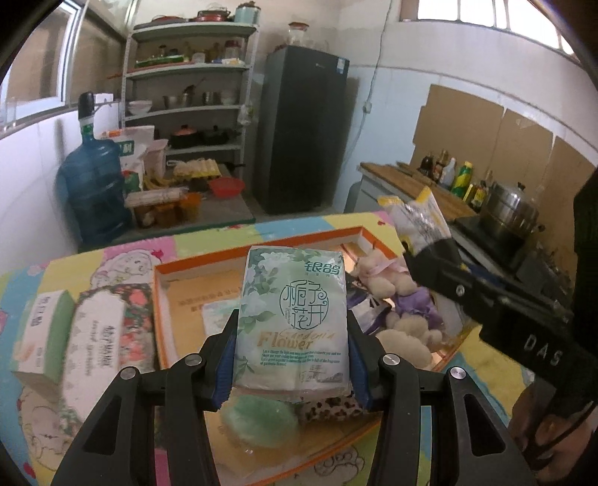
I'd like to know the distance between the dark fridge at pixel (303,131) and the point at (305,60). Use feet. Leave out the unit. 2.0
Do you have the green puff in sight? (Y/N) Y
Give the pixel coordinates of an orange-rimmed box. (212,257)
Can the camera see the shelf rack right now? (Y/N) Y
